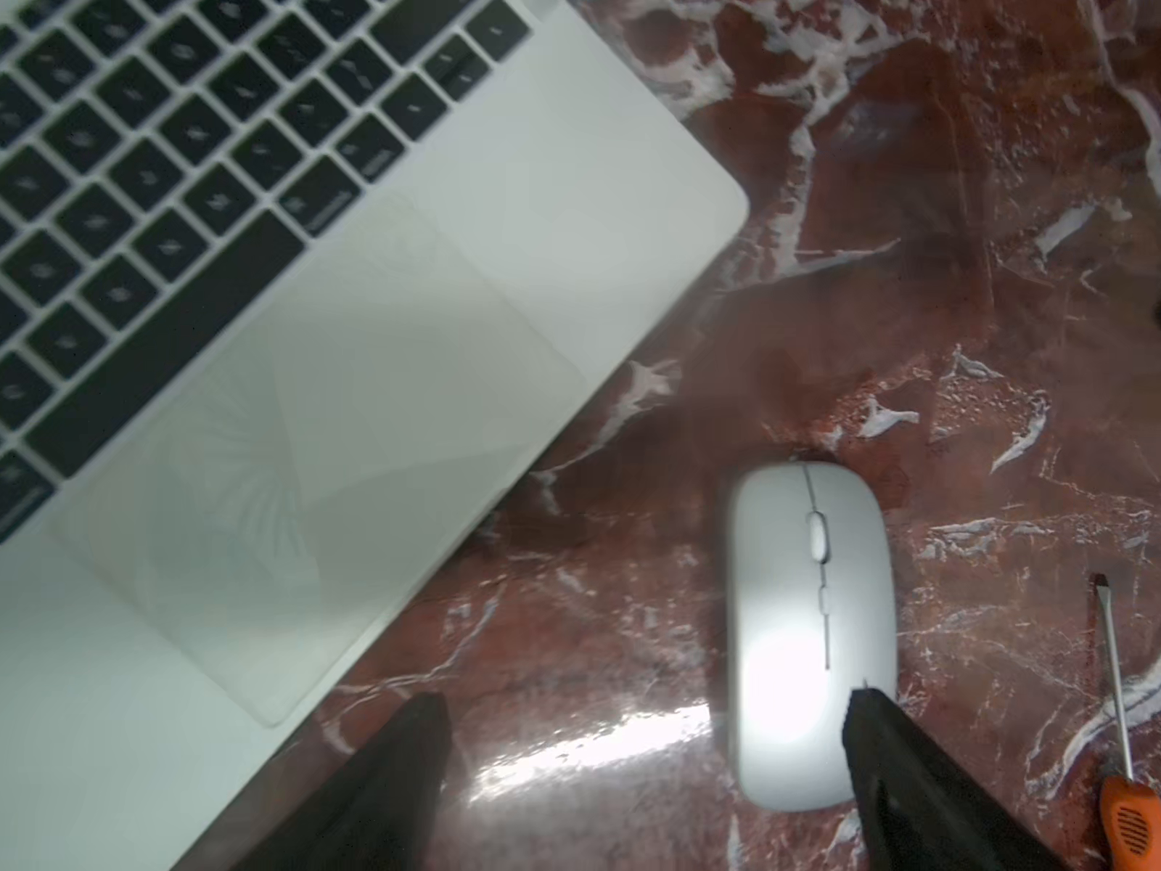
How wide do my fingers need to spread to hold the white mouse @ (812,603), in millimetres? Approx. 57 millimetres.
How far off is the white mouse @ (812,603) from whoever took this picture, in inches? Approx. 6.2 inches.
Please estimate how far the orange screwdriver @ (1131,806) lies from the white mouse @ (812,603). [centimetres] Approx. 15.5 centimetres.
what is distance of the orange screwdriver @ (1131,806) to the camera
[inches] Approx. 7.2 inches.
